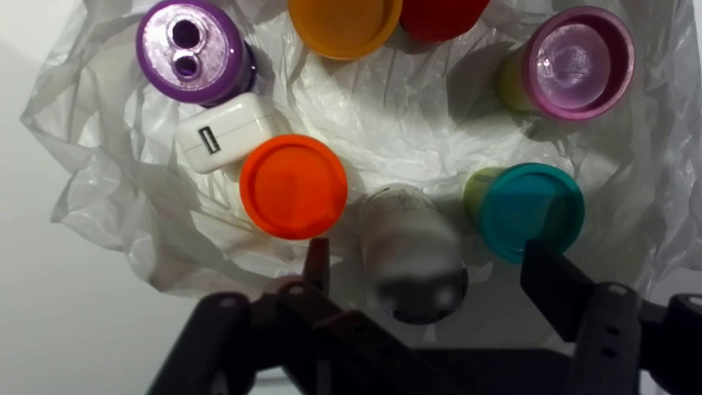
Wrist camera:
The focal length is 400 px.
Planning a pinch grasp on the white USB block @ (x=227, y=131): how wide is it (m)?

Roughly 0.027 meters

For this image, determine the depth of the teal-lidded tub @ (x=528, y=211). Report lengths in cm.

Roughly 20.1 centimeters

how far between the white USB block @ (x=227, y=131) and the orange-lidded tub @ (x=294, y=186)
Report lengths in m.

Roughly 0.041 meters

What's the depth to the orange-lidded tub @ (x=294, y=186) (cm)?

Roughly 19.4 centimeters

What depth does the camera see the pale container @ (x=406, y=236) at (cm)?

Roughly 17.0 centimeters

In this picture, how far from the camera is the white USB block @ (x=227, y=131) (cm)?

Roughly 19.3 centimeters

